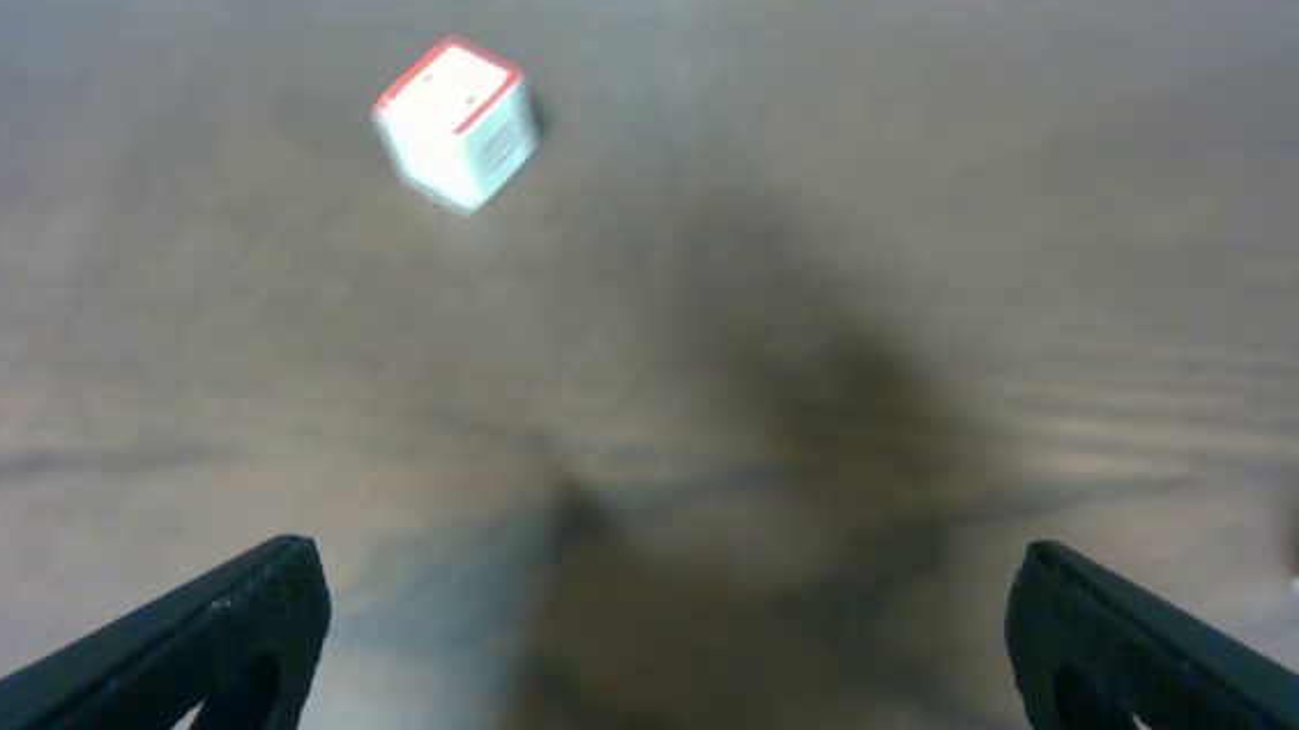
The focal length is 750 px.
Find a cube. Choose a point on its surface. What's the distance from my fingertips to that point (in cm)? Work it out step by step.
Where the fingertips would meet: at (652, 580), depth ≈ 9.5 cm
Cube: at (452, 116), depth ≈ 20.7 cm
Forward = object depth − fingertip depth = 20.7 − 9.5 = 11.2 cm
Right of the fingertips ≈ -5.6 cm
Down from the fingertips ≈ -8.9 cm
Distance = √(forward² + right² + down²) = √(11.2² + (-5.6)² + (-8.9)²) = 15.4 cm
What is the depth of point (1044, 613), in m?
0.087
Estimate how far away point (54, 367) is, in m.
0.206
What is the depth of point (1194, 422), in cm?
19.1
